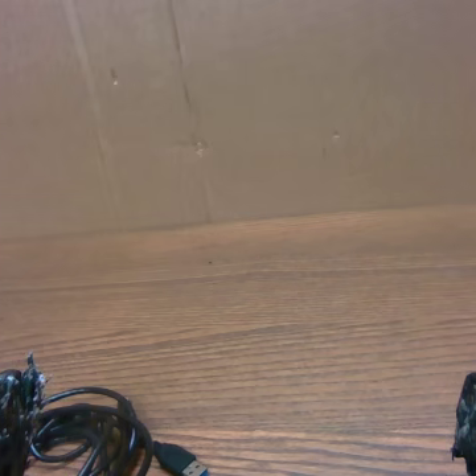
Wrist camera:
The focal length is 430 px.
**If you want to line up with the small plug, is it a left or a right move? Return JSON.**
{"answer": "left"}

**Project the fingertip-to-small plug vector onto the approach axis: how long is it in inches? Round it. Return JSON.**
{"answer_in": 5}

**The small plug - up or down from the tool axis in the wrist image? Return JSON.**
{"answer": "down"}

